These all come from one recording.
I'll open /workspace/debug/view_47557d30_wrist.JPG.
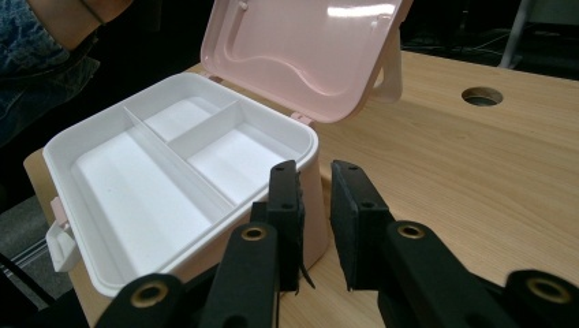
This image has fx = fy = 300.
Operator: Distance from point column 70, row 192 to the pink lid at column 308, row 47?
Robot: Roughly 0.237 meters.
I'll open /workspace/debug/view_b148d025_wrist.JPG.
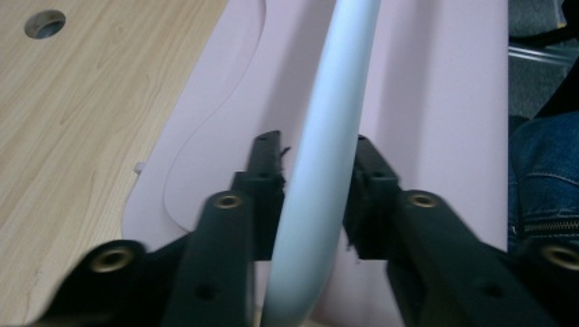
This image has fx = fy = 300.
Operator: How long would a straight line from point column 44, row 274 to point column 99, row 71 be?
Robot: Best guess: 0.220 meters.
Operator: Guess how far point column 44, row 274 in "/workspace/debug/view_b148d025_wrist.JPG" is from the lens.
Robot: It's roughly 0.252 meters from the lens.
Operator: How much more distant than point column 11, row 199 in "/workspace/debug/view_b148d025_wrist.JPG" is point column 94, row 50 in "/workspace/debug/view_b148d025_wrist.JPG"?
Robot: By about 0.073 meters.
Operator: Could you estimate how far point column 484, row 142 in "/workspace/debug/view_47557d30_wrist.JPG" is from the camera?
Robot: It's about 0.350 meters away.
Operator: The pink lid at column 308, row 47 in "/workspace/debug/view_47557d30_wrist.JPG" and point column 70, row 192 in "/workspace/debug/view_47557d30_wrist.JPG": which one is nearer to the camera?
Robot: That would be point column 70, row 192 in "/workspace/debug/view_47557d30_wrist.JPG".
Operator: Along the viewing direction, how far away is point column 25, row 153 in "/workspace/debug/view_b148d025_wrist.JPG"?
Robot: 0.300 meters.
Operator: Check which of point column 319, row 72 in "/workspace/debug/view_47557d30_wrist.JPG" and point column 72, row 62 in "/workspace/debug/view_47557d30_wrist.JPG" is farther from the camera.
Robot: Point column 72, row 62 in "/workspace/debug/view_47557d30_wrist.JPG", by depth.
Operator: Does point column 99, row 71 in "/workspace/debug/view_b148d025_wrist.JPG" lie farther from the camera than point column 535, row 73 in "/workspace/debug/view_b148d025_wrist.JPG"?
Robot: No
